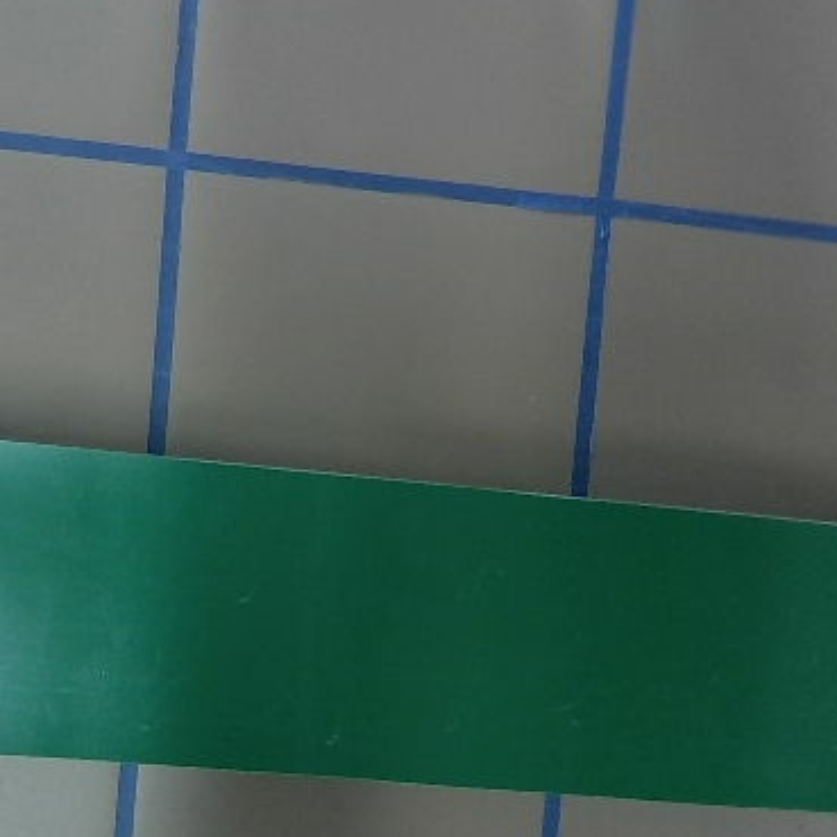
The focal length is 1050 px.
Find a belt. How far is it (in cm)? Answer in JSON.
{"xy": [323, 652], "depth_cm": 51.1}
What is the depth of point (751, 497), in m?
0.61
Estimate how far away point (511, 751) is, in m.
0.52
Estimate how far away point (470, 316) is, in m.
0.59
